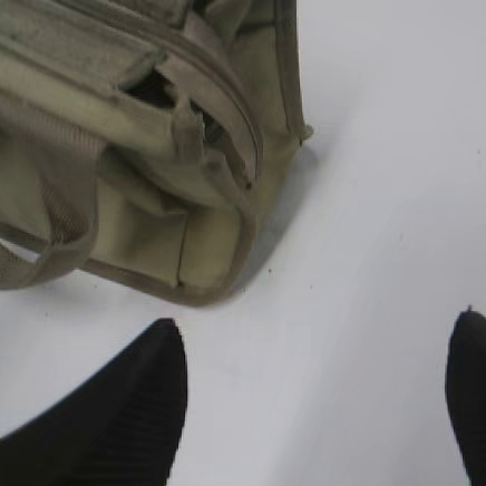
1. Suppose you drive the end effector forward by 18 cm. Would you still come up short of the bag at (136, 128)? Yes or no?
no
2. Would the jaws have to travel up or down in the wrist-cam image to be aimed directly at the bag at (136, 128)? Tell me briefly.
Should be up.
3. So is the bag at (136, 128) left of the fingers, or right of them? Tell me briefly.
That's left.
